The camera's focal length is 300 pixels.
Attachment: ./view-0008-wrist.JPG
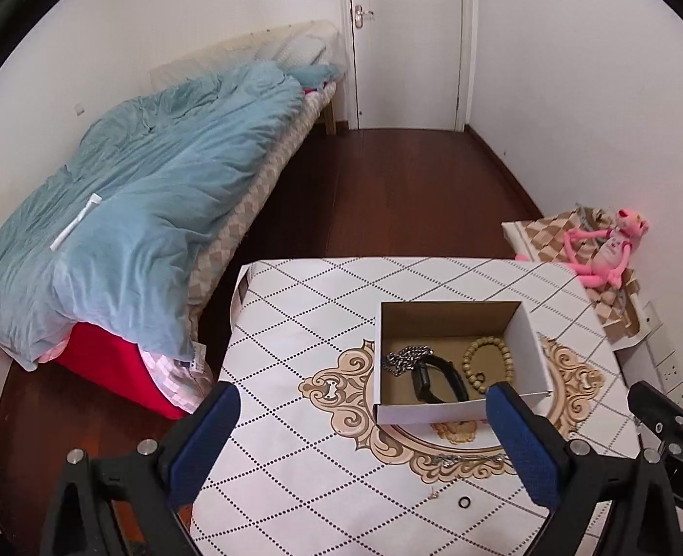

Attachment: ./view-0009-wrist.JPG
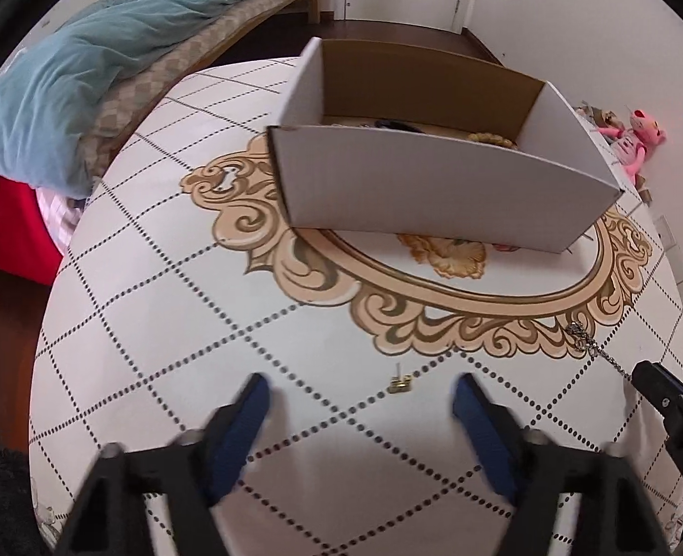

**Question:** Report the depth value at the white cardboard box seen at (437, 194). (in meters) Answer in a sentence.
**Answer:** In this image, the depth of the white cardboard box seen at (437, 194) is roughly 0.135 m.

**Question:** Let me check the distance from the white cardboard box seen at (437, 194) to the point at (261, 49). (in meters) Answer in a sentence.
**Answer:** A string stretched from the white cardboard box seen at (437, 194) to the point at (261, 49) would measure 1.809 m.

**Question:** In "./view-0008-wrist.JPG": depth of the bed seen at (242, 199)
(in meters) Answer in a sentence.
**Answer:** The estimated depth of the bed seen at (242, 199) from the camera is 0.678 m.

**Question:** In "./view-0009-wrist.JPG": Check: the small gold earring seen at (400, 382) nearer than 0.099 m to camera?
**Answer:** no

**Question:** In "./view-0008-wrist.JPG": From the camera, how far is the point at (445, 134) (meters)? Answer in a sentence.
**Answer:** By my estimate, the point at (445, 134) is 2.106 m from the camera.

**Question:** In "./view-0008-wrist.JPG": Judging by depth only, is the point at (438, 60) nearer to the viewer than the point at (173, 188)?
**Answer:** no

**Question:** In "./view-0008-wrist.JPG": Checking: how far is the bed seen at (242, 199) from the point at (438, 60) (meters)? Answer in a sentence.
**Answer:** The bed seen at (242, 199) and the point at (438, 60) sit about 2.035 m from each other.

